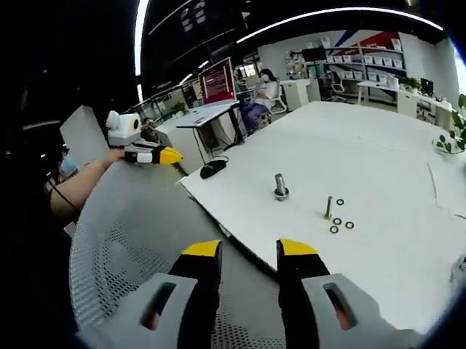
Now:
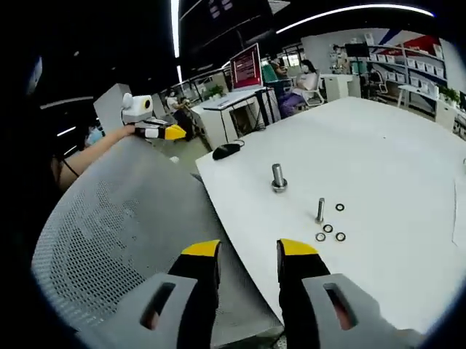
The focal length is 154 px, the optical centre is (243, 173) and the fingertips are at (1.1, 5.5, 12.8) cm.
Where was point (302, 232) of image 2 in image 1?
[314, 229]
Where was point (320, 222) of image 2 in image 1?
[329, 217]
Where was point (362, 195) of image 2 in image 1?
[356, 189]
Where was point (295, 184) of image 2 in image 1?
[297, 189]
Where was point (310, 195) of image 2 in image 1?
[312, 197]
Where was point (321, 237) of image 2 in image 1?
[334, 229]
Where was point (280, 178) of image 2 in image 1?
[282, 187]
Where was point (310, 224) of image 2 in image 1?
[320, 221]
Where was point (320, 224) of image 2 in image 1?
[329, 219]
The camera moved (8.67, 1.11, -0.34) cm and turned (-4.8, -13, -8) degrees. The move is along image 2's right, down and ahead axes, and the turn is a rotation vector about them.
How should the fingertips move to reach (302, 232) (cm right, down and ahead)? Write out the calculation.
Match in image 1: (314, 229)
Lens distortion: too large to triangulate
Estimated depth ≈ 24.5 cm
Right of the camera ≈ 10.4 cm
Down from the camera ≈ 10.5 cm
Offset = (right, down, depth) − fingertips = (10.4, 10.5, 24.5) − (1.1, 5.5, 12.8) = (9.3, 5.0, 11.7) cm
Between the fingers? no
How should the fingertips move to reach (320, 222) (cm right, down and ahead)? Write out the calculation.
Match in image 1: (329, 217)
Lens distortion: too large to triangulate
Estimated depth ≈ 24.7 cm
Right of the camera ≈ 14.1 cm
Down from the camera ≈ 9.0 cm
Offset = (right, down, depth) − fingertips = (14.1, 9.0, 24.7) − (1.1, 5.5, 12.8) = (13.0, 3.5, 11.9) cm
Between the fingers? no
